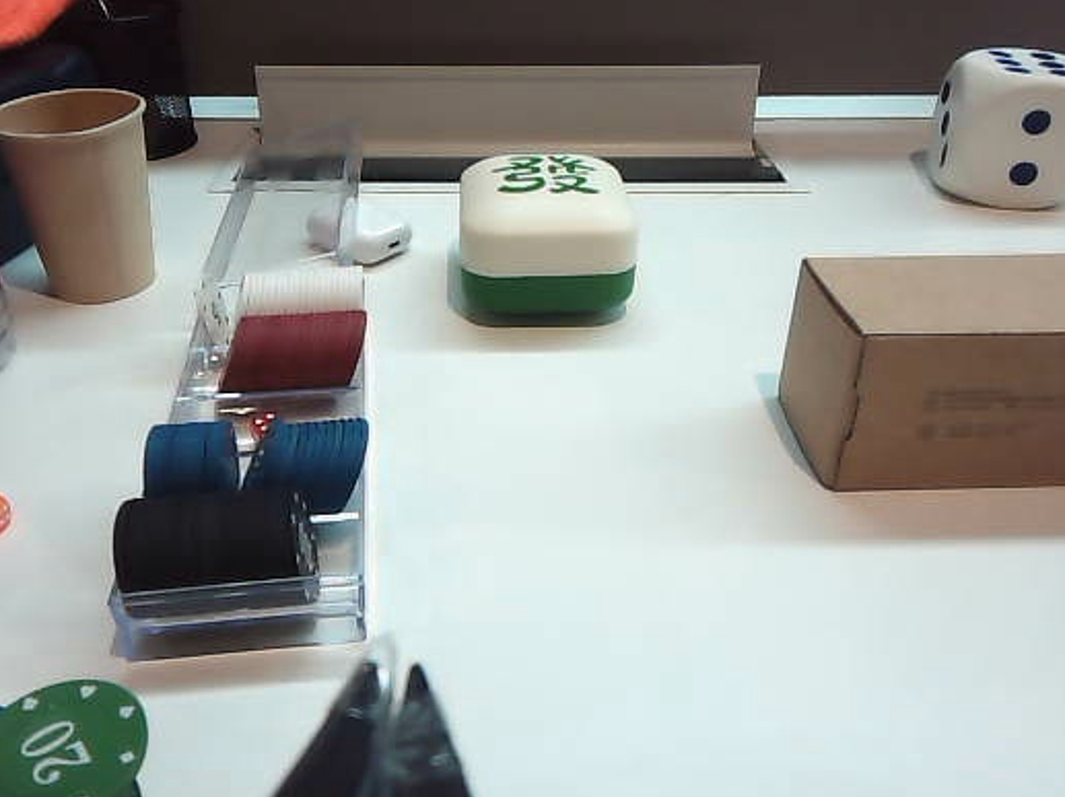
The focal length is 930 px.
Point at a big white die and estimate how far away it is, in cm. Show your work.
Position in the image: (1022, 110)
Endpoints: (1007, 206), (1032, 49)
Apparent size = √((1032 − 1007)² + (206 − 49)²) = 159 px
Real size ≈ 9.9 cm
Depth = focal length × real size / apparent size = 930 × 9.9 / 159 = 57.9 cm
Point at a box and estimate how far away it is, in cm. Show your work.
Position in the image: (936, 371)
Endpoints: (949, 258), (949, 487)
Apparent size = 487 − 258 = 229 px
Real size ≈ 8.8 cm
Depth = focal length × real size / apparent size = 930 × 8.8 / 229 = 35.7 cm
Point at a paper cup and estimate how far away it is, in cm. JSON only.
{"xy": [75, 141], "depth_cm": 43.5}
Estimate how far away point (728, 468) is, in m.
0.36
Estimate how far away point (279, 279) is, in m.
0.42
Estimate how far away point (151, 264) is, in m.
0.50
